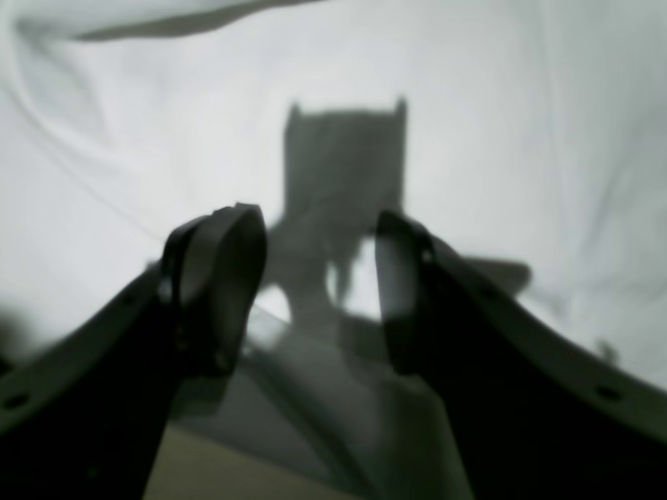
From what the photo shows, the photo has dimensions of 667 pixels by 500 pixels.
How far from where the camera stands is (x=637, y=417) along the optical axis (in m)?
0.050

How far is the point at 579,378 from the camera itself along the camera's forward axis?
58 mm

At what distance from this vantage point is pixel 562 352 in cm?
6.5

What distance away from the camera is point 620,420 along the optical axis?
0.049m

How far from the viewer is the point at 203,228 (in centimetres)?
8.8

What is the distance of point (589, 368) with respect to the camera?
61 millimetres

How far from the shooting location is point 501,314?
0.074m

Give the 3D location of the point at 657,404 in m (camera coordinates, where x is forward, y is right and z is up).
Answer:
(0.053, 0.043, -0.021)

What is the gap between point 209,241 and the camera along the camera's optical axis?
8.5 centimetres

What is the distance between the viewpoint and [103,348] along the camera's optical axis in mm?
63
